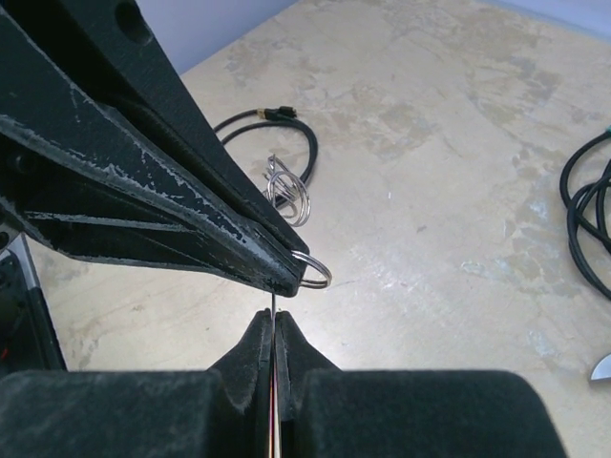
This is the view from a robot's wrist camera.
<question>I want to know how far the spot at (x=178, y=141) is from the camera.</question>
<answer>Around 100 millimetres.</answer>
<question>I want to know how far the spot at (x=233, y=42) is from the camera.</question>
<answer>Around 689 millimetres.</answer>
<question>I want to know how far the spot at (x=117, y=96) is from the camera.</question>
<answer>Around 94 millimetres.</answer>
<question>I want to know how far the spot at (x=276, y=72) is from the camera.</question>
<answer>Around 614 millimetres.</answer>
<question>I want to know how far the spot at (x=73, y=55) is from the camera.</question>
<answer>Around 88 millimetres.</answer>
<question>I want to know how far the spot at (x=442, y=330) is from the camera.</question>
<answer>Around 358 millimetres.</answer>
